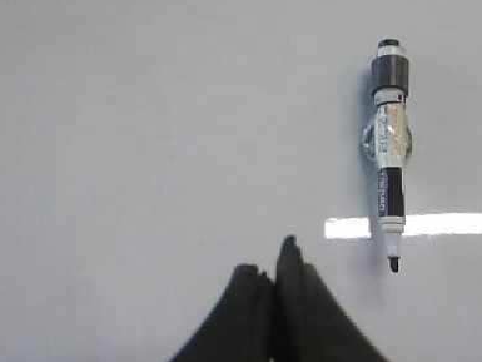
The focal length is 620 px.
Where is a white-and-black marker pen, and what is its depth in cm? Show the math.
Position in the image: (389, 67)
Edges: (390, 39), (393, 271)
Size in the image = √((393 − 390)² + (271 − 39)²) = 232 px
Physical size ≈ 13.6 cm
Distance from the camera = focal length × physical size / size in the image = 620 × 13.6 / 232 = 36.3 cm
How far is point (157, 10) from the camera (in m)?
0.406
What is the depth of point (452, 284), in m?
0.366
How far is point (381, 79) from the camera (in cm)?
36.4
